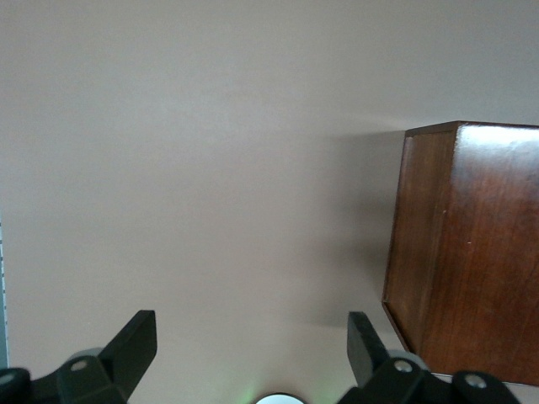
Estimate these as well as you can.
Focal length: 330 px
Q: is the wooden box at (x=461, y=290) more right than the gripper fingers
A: Yes
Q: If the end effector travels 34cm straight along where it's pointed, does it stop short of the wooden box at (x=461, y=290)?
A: No
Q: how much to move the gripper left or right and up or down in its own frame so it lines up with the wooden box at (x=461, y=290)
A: 25.9cm to the right; 7.3cm down
